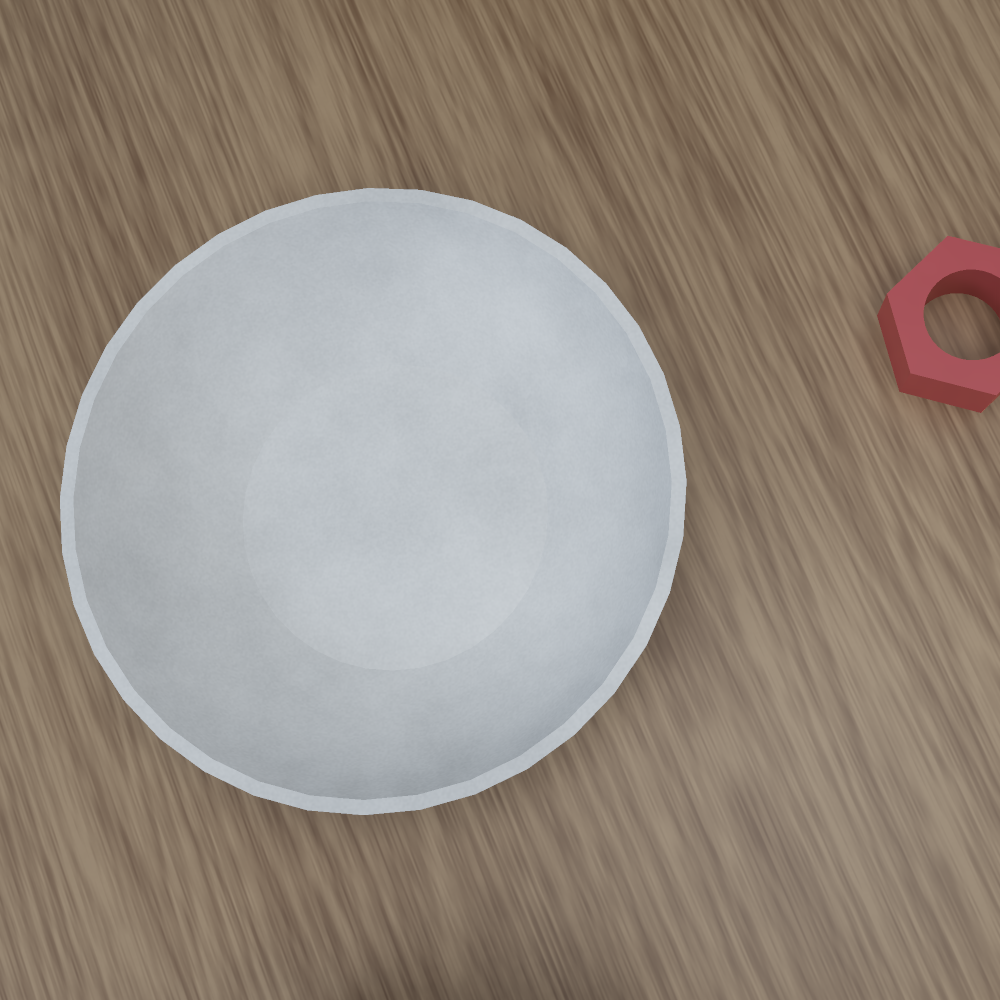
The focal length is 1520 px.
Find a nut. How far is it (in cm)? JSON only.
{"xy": [913, 341], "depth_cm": 33.0}
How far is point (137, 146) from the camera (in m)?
0.377
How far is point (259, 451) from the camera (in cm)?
35.5
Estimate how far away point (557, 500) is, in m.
0.344
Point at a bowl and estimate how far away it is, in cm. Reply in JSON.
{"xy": [373, 501], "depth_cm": 35.0}
